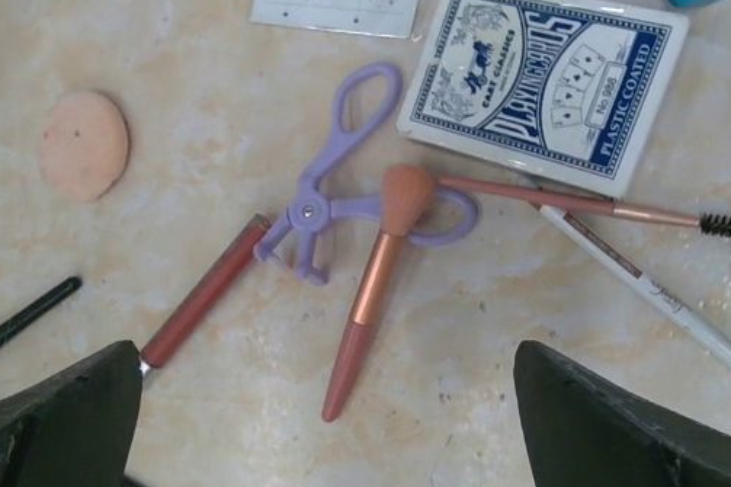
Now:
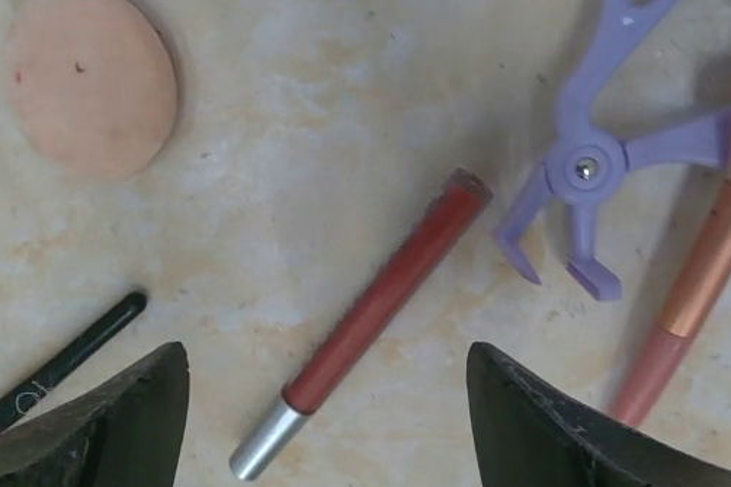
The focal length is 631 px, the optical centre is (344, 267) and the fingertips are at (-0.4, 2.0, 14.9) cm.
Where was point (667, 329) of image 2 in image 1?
[353, 319]
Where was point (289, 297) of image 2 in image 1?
[162, 290]
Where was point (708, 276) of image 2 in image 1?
[369, 283]
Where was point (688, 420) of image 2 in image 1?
[379, 401]
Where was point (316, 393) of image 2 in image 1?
[160, 353]
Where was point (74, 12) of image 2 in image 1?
[83, 104]
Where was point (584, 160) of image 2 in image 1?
[308, 207]
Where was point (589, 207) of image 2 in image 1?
[308, 233]
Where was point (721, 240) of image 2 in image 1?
[375, 261]
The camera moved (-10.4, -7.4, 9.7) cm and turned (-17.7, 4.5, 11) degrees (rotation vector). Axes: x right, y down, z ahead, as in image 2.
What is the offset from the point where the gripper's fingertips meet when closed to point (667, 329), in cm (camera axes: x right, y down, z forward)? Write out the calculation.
In image 1: (353, 319)
Lens distortion: small
With the camera's turn undone = (353, 319) rotated by (17.7, -4.5, -11) degrees = (294, 125)
Parallax in x = 294 − 667 = -373 px
Pixels from centre = 294 − 344 = -50 px
Depth = (focal length × move right − pixels from centre × move ahead) / parallax = (631 × (-10.4) − (-50) × 9.7) / (-373) = (-6562.4 − (-485)) / (-373) = -6077.4 / (-373) = 16.3 cm
Right of the camera = (x − centre x) × depth / focal length = (667 − 344) × 16.3 / 631 = 8.3 cm
Down from the camera = (y − centre y) × depth / focal length = (329 − 267) × 16.3 / 631 = 1.6 cm
From the fingertips = (right, down, depth) − fingertips = (8.3, 1.6, 16.3) − (-0.4, 2.0, 14.9) = (8.7, -0.4, 1.4) cm
Between the fingers? no
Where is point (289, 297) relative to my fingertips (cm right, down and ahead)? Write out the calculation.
In image 1: (162, 290)
Lens distortion: small
With the camera's turn undone = (162, 290) rotated by (17.7, -4.5, -11) degrees = (90, 132)
Parallax in x = 90 − 289 = -199 px
Pixels from centre = 90 − 344 = -254 px
Depth = (focal length × move right − pixels from centre × move ahead) / parallax = (631 × (-10.4) − (-254) × 9.7) / (-199) = (-6562.4 − (-2463.8)) / (-199) = -4098.6 / (-199) = 20.6 cm
Right of the camera = (x − centre x) × depth / focal length = (289 − 344) × 20.6 / 631 = -1.8 cm
Down from the camera = (y − centre y) × depth / focal length = (297 − 267) × 20.6 / 631 = 1.0 cm
From the fingertips = (right, down, depth) − fingertips = (-1.8, 1.0, 20.6) − (-0.4, 2.0, 14.9) = (-1.4, -1.0, 5.7) cm
Between the fingers? no
